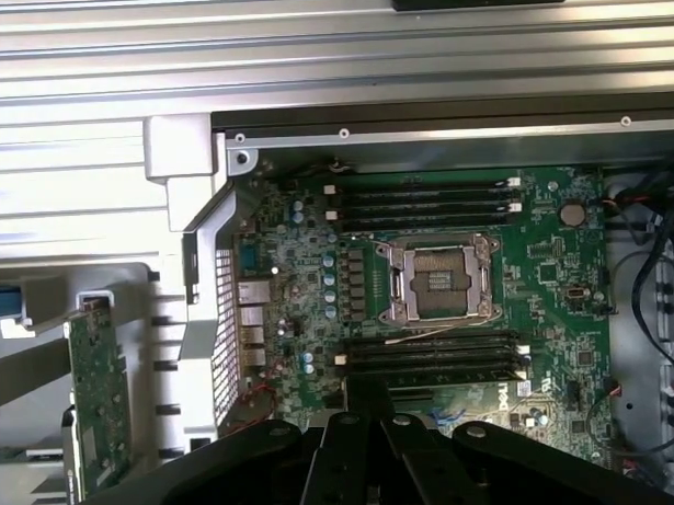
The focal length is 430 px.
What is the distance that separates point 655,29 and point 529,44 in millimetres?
109

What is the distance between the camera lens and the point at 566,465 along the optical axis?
90 millimetres

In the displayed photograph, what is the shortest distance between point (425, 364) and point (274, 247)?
0.515 ft

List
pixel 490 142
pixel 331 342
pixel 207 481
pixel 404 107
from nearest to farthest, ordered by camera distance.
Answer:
pixel 207 481 → pixel 404 107 → pixel 490 142 → pixel 331 342

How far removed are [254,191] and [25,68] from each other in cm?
27.0

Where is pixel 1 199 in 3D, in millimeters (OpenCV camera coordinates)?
(-294, -46, 375)

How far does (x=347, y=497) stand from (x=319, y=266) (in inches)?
11.07

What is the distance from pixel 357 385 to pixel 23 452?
36.3cm

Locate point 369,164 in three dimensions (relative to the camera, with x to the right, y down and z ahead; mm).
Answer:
(26, -70, 348)

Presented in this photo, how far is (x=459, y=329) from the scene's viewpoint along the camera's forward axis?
0.360 meters

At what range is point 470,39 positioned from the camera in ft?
1.238

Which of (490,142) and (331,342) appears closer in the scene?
(490,142)

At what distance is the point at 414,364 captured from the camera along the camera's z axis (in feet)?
1.168

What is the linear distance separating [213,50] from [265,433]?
0.361 m

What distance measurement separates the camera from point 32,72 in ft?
1.228

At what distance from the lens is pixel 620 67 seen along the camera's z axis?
0.376 meters

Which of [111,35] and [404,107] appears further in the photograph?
[111,35]

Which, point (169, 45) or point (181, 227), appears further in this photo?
point (169, 45)

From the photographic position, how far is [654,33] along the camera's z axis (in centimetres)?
37.5

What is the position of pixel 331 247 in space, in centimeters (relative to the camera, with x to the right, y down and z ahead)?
(-0.4, -0.4, 35.6)

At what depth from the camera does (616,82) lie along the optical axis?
0.376 metres

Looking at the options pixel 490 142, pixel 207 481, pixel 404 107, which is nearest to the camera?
pixel 207 481

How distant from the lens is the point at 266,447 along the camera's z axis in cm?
9.8
